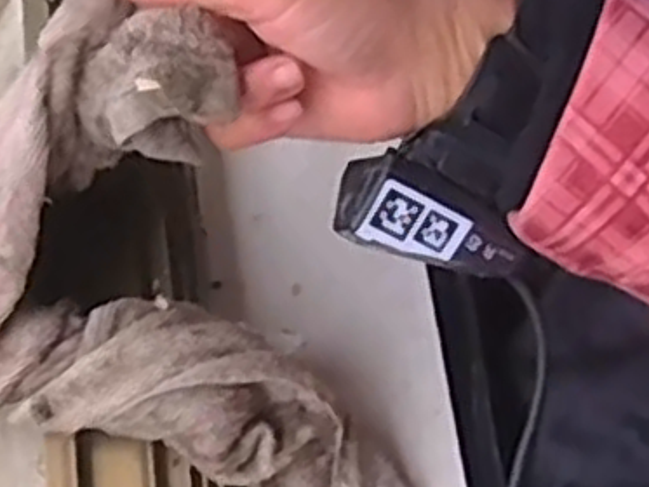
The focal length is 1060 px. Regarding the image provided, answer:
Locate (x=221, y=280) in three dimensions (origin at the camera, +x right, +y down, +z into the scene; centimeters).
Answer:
(-4.8, 1.8, 49.8)

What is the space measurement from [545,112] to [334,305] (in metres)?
0.175

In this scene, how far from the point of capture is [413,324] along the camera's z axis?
492 mm

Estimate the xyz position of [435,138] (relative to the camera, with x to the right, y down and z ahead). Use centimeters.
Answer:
(3.8, -3.7, 37.3)

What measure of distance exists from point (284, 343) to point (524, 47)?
166mm

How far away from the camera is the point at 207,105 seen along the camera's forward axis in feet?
1.124

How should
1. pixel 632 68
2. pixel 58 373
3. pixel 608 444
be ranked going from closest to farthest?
pixel 632 68
pixel 58 373
pixel 608 444

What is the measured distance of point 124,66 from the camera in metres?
0.340

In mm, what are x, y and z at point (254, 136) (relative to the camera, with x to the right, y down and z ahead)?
(-24, -37, 371)

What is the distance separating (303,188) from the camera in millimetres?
504

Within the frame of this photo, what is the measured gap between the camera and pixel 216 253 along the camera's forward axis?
50.1 centimetres

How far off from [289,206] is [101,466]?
15.0 centimetres

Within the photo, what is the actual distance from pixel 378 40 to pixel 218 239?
182 millimetres

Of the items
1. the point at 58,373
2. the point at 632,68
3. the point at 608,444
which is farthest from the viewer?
the point at 608,444

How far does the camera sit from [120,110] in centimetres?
34.6

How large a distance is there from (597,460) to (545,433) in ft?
0.087

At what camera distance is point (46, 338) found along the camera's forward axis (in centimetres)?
42.8

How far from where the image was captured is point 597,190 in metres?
0.349

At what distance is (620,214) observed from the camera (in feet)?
1.156

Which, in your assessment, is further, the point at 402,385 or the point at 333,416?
the point at 402,385

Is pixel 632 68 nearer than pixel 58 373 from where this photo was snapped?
Yes

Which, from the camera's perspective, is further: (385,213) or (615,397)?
(615,397)
